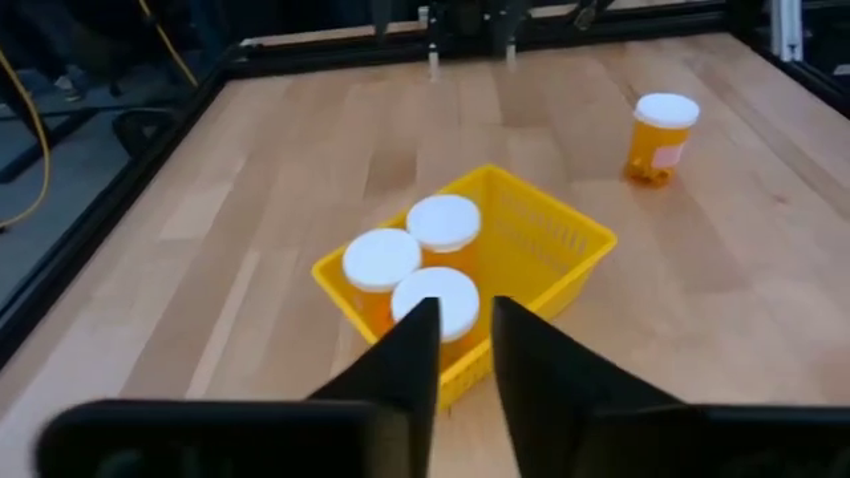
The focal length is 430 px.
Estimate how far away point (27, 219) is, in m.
2.04
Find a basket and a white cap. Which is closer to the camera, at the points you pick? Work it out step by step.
Basket: pixel (541, 244), depth: about 30.1 cm
White cap: pixel (441, 283), depth: about 22.0 cm
Comparison: 22.0 < 30.1
Closer to the camera: white cap
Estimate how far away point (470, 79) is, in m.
0.55
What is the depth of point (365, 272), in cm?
23.0
